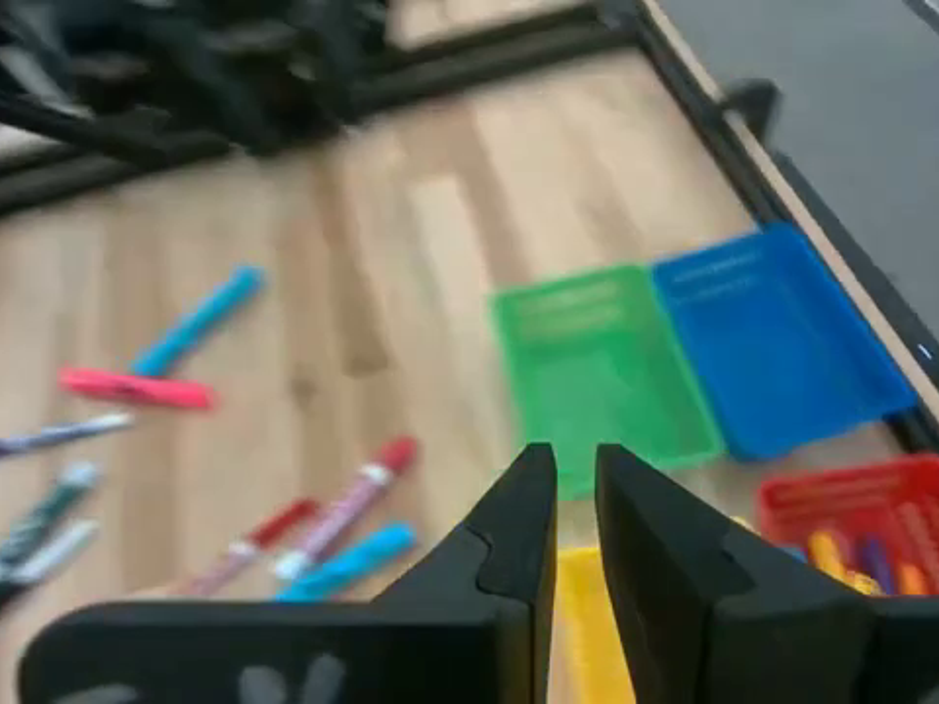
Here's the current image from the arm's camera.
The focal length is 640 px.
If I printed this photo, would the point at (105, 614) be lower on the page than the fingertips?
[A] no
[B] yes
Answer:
[B] yes
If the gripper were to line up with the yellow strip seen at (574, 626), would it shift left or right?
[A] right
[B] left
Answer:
[A] right
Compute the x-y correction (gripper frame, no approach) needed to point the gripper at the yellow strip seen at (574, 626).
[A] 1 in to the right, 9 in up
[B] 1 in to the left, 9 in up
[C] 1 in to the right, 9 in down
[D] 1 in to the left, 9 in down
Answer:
[C] 1 in to the right, 9 in down
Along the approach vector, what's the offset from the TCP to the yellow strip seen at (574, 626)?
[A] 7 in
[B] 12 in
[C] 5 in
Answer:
[A] 7 in
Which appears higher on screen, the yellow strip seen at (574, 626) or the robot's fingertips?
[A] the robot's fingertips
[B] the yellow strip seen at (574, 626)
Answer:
[A] the robot's fingertips
